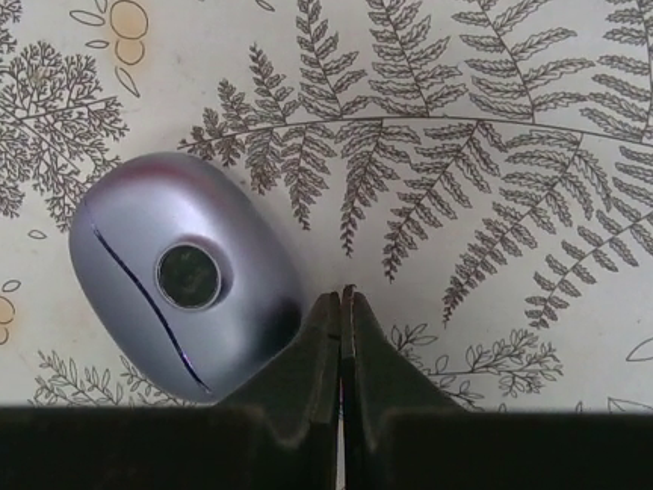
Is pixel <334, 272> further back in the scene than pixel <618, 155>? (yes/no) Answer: Yes
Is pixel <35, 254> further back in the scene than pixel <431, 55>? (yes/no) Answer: Yes
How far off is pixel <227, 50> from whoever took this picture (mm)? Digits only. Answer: 150
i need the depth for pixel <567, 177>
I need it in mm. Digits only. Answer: 139
